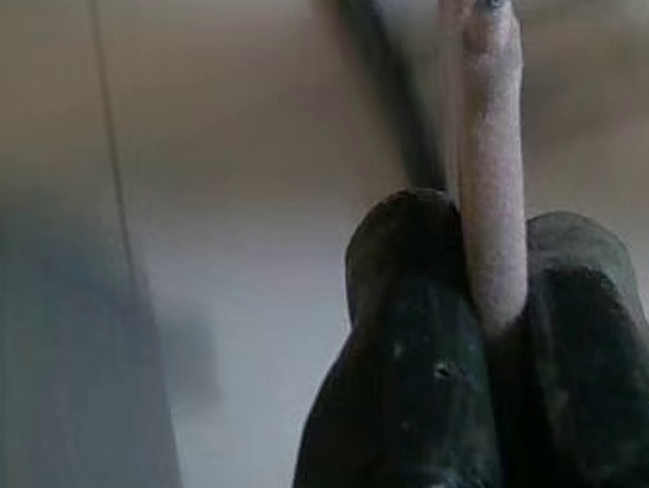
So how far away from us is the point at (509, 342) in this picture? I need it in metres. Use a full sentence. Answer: From the viewpoint of this photo, the point at (509, 342) is 0.069 meters away.
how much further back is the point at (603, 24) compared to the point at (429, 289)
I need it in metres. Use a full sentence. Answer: In this image, the point at (603, 24) is behind the point at (429, 289) by roughly 0.799 meters.
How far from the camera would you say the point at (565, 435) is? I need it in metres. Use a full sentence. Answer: The distance between the lens and the point at (565, 435) is 0.060 meters.
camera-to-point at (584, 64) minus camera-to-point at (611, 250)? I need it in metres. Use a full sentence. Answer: Relative to the point at (611, 250), the point at (584, 64) is further back by 0.782 meters.
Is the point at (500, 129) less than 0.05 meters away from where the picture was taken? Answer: Nope
